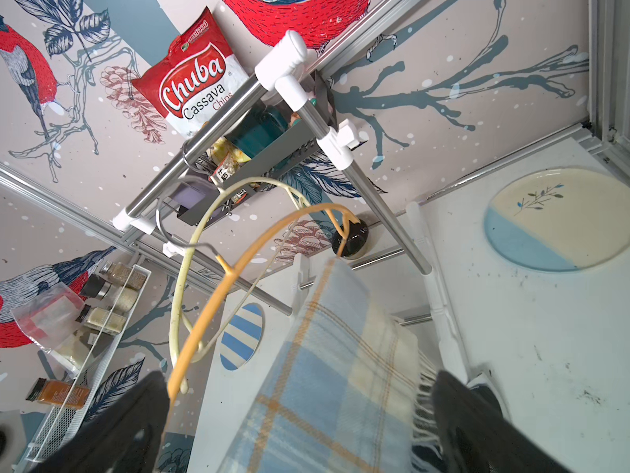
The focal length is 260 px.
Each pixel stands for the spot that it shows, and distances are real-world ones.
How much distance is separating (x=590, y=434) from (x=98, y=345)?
0.958 metres

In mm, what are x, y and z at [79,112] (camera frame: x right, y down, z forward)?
(-535, -262, 561)

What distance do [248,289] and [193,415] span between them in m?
0.560

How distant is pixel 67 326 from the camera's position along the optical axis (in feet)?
2.008

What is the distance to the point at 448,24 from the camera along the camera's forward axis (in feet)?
1.587

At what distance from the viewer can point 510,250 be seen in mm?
528

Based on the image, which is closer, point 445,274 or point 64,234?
point 445,274

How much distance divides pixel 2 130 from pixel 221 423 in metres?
0.889

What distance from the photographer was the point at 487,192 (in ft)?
2.057

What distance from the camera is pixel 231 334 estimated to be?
91.5cm

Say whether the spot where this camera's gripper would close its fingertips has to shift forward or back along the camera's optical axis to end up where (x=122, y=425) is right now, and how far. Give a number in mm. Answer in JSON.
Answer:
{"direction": "back", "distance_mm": 26}

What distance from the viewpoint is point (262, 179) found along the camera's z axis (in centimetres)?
47.1

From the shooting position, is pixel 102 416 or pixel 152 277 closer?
pixel 102 416

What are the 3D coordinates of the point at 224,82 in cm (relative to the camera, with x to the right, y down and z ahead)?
(-16.5, -25.7, 46.3)

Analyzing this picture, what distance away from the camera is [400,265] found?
66.2 centimetres

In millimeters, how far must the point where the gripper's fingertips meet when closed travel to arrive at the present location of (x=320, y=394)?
200

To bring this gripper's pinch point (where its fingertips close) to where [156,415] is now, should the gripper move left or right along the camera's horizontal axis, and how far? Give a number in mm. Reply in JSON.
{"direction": "left", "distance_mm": 48}

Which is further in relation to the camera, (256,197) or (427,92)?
(256,197)

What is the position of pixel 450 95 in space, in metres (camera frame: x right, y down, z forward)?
(0.285, -0.280, 0.580)

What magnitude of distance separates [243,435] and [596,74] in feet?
2.540

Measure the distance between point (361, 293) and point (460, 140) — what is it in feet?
1.634

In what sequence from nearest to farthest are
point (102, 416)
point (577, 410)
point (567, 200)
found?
point (102, 416), point (577, 410), point (567, 200)

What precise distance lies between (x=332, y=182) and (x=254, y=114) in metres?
0.358

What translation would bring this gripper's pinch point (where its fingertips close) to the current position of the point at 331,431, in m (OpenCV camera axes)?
(0.021, 0.129, 0.168)

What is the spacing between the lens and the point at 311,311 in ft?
0.983

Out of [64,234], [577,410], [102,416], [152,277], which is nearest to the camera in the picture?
[102,416]

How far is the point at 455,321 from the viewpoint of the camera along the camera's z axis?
0.522m
